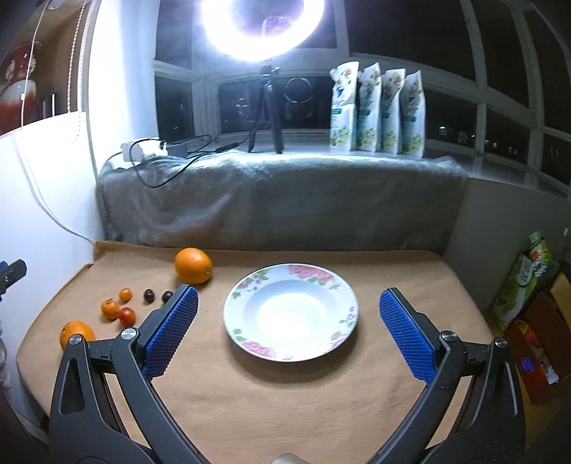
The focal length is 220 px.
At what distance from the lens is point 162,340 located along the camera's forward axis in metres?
0.068

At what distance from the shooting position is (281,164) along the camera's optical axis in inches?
14.09

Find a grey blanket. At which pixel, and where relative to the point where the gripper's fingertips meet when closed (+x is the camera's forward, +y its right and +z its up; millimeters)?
[286,203], offset (248, -3, 73)

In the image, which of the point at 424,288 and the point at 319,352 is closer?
the point at 319,352

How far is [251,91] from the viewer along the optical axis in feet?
3.275

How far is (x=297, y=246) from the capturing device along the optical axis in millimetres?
417

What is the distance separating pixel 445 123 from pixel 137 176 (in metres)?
1.414

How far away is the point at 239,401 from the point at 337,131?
1.817ft

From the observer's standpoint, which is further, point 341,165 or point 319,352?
point 341,165

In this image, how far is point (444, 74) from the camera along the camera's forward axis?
759mm

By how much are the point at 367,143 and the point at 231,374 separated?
54.2 centimetres

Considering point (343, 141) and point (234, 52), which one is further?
point (343, 141)

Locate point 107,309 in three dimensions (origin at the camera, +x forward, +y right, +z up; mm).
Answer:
(263, -308, -144)

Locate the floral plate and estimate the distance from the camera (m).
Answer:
(246, 303), 0.308 m

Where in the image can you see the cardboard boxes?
(535, 321)

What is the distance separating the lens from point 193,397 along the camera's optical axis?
18.0 cm

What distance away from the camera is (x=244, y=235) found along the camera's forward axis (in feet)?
1.325

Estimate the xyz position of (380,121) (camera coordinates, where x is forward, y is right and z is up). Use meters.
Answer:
(0.459, 0.227, 0.252)

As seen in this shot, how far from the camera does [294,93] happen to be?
3.256 ft

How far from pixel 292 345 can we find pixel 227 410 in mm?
118
